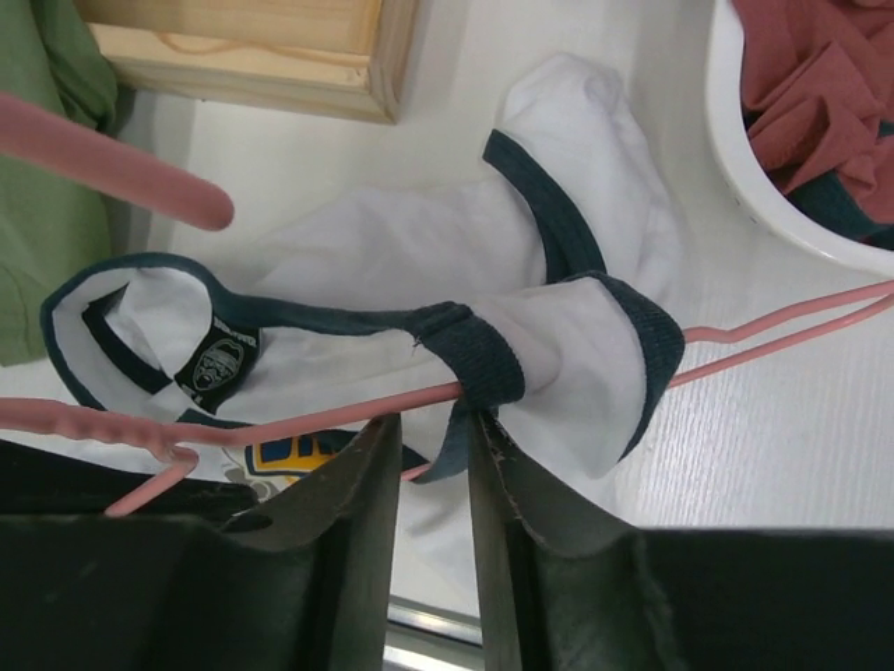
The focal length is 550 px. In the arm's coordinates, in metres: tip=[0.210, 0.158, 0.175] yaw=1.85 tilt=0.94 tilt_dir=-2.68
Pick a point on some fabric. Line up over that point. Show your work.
Fabric: pixel (53, 234)
Where the gripper would land: (503, 389)
Offset right in the image ≈ -0.250 m
Offset up in the image ≈ 0.086 m
Image right, in the arm's axes = (cos(yaw), sin(yaw)) = (cos(1.85), sin(1.85)) = (-0.276, 0.961)
Image up, in the arm's axes = (-sin(yaw), cos(yaw)) = (-0.961, -0.276)
Move = offset right * image right + offset up * image up = -0.250 * (-0.276, 0.961) + 0.086 * (-0.961, -0.276) = (-0.014, -0.264) m
Target = tip + move = (0.210, 0.158) + (-0.014, -0.264) = (0.196, -0.106) m
Length of the move = sqrt((-0.014)^2 + (-0.264)^2) = 0.264 m
Lined up before the move (within 0.02 m)? 0.264 >= 0.02, so no
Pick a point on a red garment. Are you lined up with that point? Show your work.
Red garment: pixel (817, 69)
Where the gripper would land: (503, 389)
Offset right in the image ≈ 0.132 m
Offset up in the image ≈ 0.131 m
Image right, in the arm's axes = (cos(yaw), sin(yaw)) = (cos(1.85), sin(1.85)) = (-0.276, 0.961)
Image up, in the arm's axes = (-sin(yaw), cos(yaw)) = (-0.961, -0.276)
Move = offset right * image right + offset up * image up = 0.132 * (-0.276, 0.961) + 0.131 * (-0.961, -0.276) = (-0.162, 0.091) m
Target = tip + move = (0.210, 0.158) + (-0.162, 0.091) = (0.048, 0.249) m
Length of the move = sqrt((-0.162)^2 + 0.091^2) = 0.186 m
Lined up (within 0.02 m)? 0.186 >= 0.02, so no
